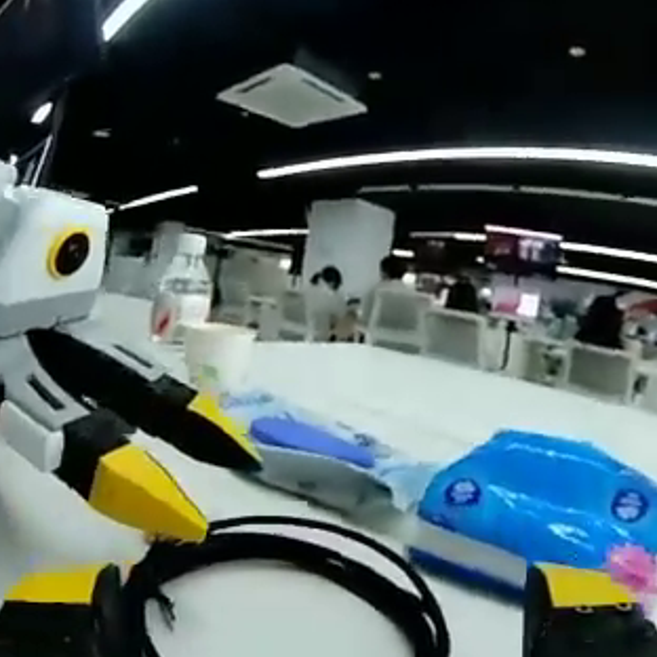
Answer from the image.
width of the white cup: 6cm
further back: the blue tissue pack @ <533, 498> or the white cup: the white cup
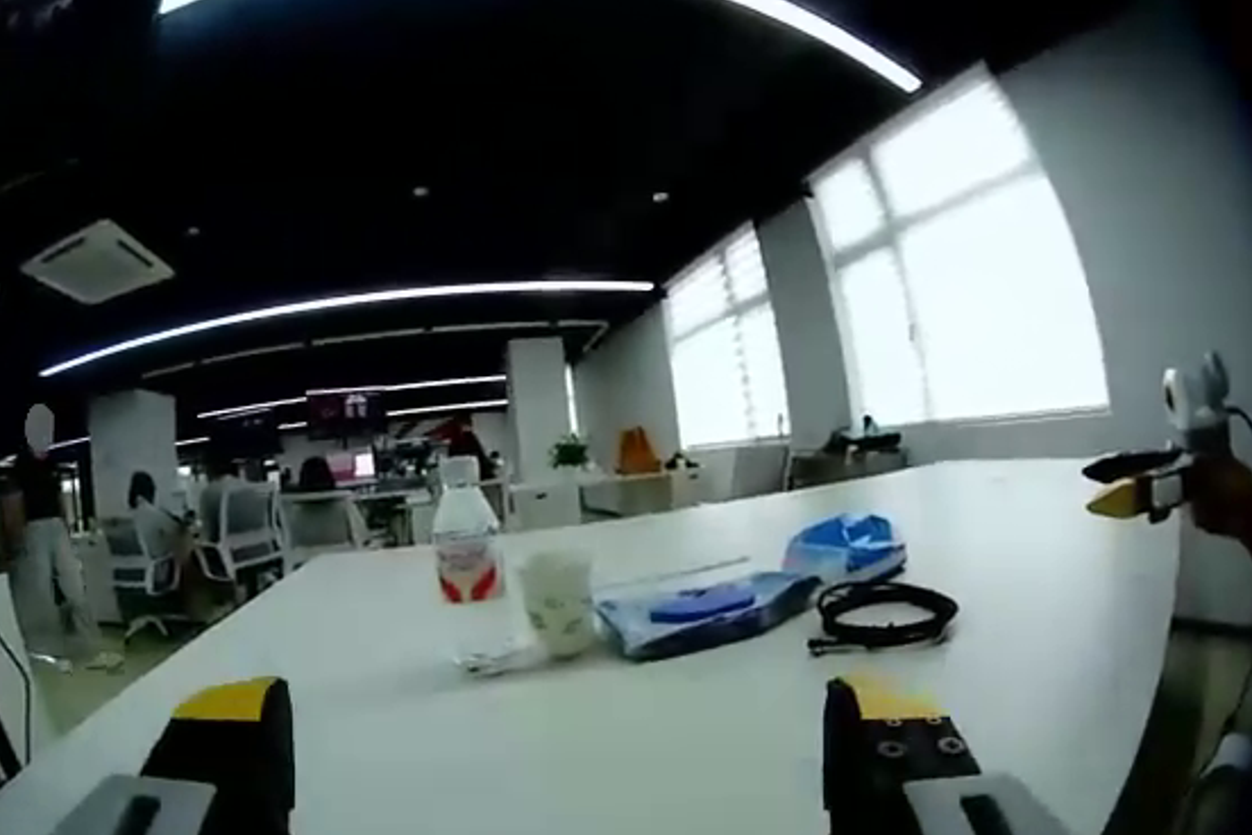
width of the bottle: 5cm
